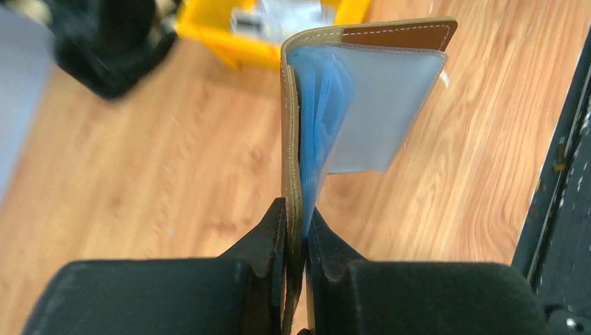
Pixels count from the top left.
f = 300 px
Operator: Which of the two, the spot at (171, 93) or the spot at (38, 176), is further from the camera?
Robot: the spot at (38, 176)
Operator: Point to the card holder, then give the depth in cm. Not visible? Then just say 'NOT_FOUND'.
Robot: (292, 132), 11 centimeters
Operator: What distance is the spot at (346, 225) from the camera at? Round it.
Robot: 31 centimeters
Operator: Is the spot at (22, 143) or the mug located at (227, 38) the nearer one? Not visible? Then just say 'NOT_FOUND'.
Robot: NOT_FOUND
